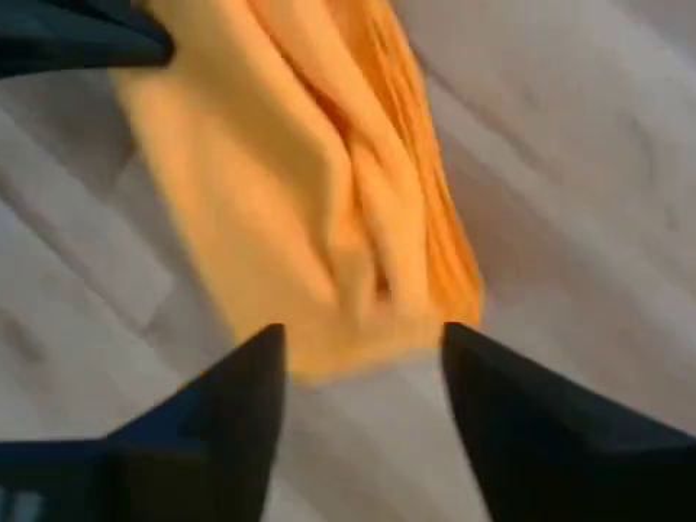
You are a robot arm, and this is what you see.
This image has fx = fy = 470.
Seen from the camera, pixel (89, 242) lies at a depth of 22.1 centimetres.
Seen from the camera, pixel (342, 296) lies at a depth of 16.5 centimetres.
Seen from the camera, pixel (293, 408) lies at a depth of 20.8 centimetres.
